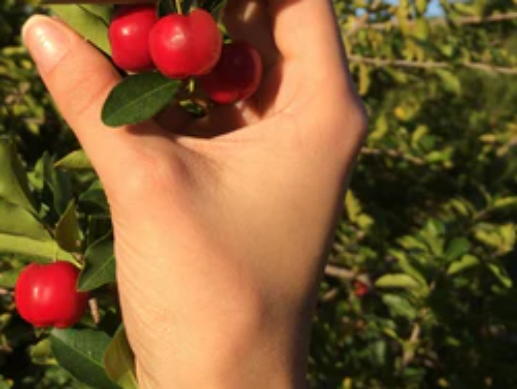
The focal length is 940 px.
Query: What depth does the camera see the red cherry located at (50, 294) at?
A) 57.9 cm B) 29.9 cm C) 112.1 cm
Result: B
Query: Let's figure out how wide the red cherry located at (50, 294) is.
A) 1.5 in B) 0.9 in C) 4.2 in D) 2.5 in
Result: B
